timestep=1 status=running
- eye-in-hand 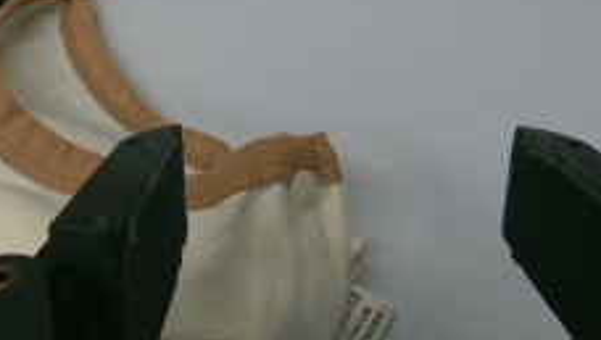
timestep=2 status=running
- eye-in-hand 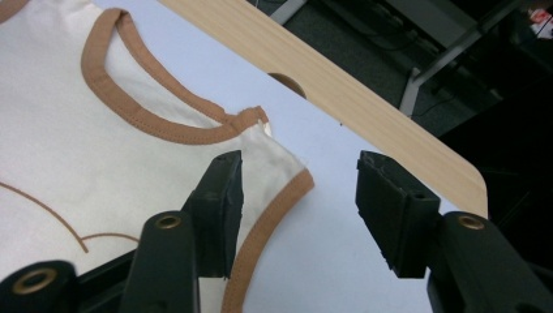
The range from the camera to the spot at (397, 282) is 7.4 inches.
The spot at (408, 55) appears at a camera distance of 65.0 inches.
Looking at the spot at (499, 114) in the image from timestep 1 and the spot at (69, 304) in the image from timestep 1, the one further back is the spot at (499, 114) in the image from timestep 1.
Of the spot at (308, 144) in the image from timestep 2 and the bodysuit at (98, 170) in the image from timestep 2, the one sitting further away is the spot at (308, 144) in the image from timestep 2.
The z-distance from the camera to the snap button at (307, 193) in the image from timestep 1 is 5.2 inches.
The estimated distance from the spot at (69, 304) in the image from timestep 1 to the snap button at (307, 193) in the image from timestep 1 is 2.9 inches.
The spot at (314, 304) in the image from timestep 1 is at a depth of 5.2 inches.
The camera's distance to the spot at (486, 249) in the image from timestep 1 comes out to 5.7 inches.
